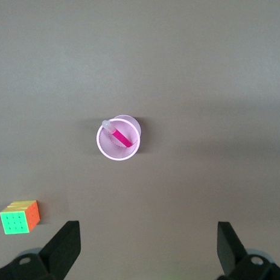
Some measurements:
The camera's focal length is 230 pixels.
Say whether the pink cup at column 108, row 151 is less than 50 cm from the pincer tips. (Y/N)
Y
